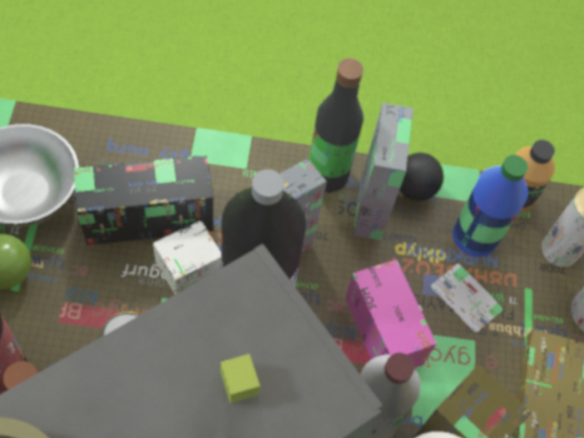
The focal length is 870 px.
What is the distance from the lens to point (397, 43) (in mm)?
2178

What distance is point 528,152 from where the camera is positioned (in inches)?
44.74

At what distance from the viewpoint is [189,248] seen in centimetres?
108.2

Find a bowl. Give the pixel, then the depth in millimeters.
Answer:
(18, 175), 1171 millimeters

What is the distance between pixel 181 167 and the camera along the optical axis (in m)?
1.097

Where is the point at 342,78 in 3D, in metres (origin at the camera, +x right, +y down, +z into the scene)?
(0.059, -0.162, 1.011)

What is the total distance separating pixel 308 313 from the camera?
0.699 meters

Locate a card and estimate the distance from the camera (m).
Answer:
(466, 298), 1.138 m

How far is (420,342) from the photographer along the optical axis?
40.18 inches

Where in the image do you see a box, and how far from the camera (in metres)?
[389,313], 1.036 metres

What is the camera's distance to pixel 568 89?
215.2cm

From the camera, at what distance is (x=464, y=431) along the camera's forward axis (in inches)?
33.31

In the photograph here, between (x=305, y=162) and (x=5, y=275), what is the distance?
0.383 metres

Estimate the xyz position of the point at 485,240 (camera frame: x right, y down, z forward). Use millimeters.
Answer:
(253, 28, 1128)
